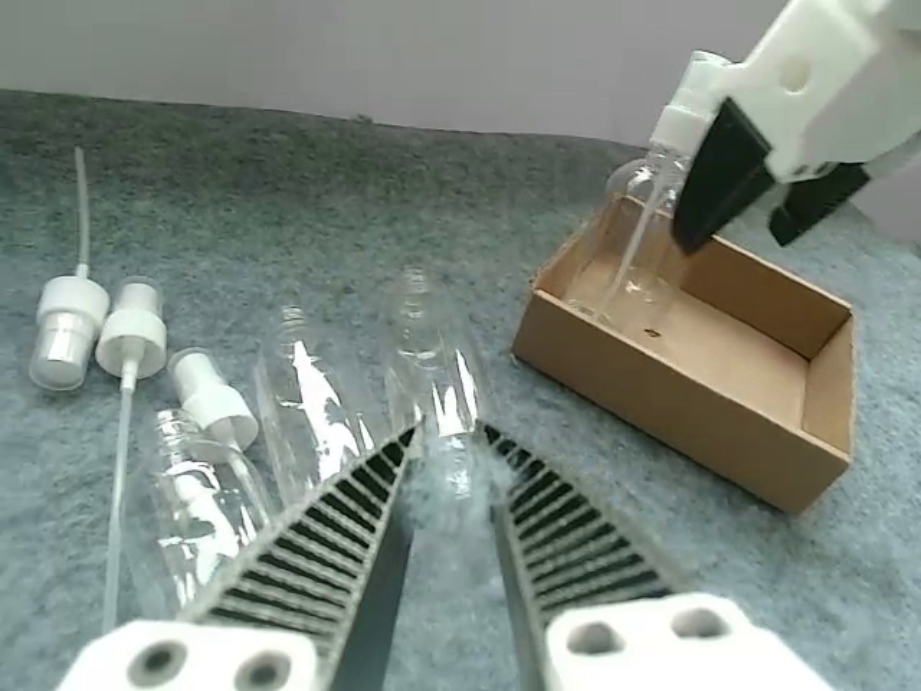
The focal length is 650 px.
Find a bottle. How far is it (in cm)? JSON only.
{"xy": [321, 416], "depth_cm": 26.3}
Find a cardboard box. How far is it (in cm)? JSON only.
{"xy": [743, 377], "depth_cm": 36.7}
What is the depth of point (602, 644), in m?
0.079
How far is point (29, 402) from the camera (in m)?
0.231
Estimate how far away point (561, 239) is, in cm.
42.8
